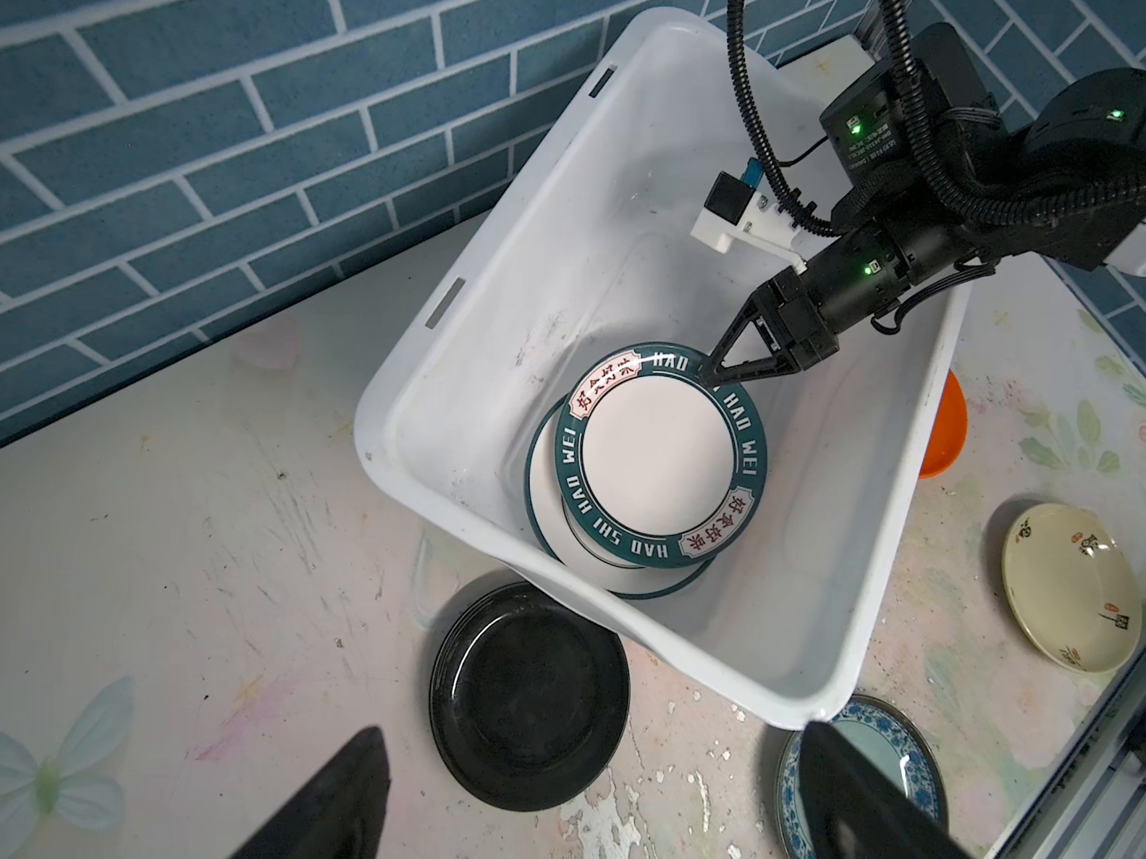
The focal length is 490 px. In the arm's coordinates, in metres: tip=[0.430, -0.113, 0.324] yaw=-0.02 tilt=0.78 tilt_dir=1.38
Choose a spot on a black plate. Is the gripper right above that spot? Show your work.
Black plate: pixel (527, 693)
Spot straight below the gripper: (523, 658)
Gap right in the picture ≈ 0.003 m
Gap up in the picture ≈ -0.024 m
Picture right, in the arm's axes = (cos(yaw), sin(yaw)) = (cos(-0.02), sin(-0.02)) = (1.000, -0.020)
Picture up, in the arm's axes = (-sin(yaw), cos(yaw)) = (0.020, 1.000)
Move = gap right × picture right + gap up × picture up = 0.003 × (1.000, -0.020) + (-0.024) × (0.020, 1.000) = (0.003, -0.024) m
New position = tip + move = (0.430, -0.113) + (0.003, -0.024) = (0.433, -0.137) m
Distance to move = √(0.003² + (-0.024)²) = 0.024 m
Lined up (within 0.02 m)? 0.024 ≥ 0.02, so no
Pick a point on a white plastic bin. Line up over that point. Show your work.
White plastic bin: pixel (441, 313)
Spot straight below the gripper: (523, 658)
Gap right in the picture ≈ -0.060 m
Gap up in the picture ≈ 0.187 m
Picture right, in the arm's axes = (cos(yaw), sin(yaw)) = (cos(-0.02), sin(-0.02)) = (1.000, -0.020)
Picture up, in the arm's axes = (-sin(yaw), cos(yaw)) = (0.020, 1.000)
Move = gap right × picture right + gap up × picture up = -0.060 × (1.000, -0.020) + 0.187 × (0.020, 1.000) = (-0.056, 0.188) m
New position = tip + move = (0.430, -0.113) + (-0.056, 0.188) = (0.374, 0.075) m
Distance to move = √((-0.056)² + 0.188²) = 0.196 m
Lined up before the move (within 0.02 m)? 0.196 ≥ 0.02, so no
